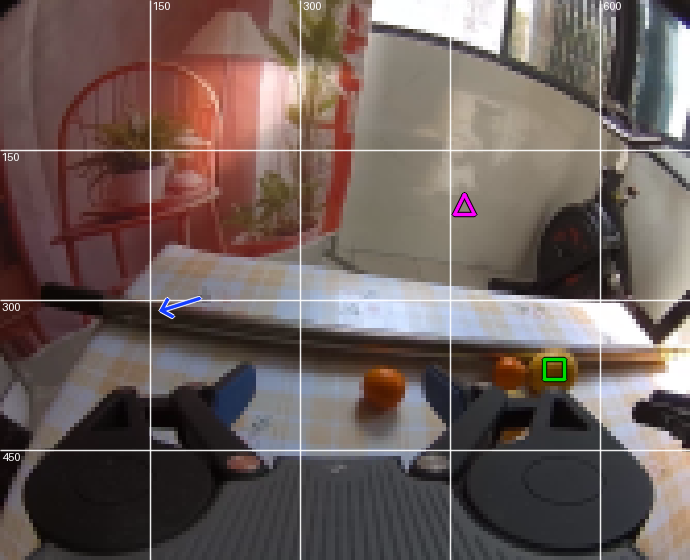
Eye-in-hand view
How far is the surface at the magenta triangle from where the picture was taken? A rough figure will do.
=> 1.35 m
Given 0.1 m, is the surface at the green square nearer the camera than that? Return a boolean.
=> False
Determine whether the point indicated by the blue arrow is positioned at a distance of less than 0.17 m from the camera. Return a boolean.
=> False
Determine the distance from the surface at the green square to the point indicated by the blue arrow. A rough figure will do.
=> 0.43 m
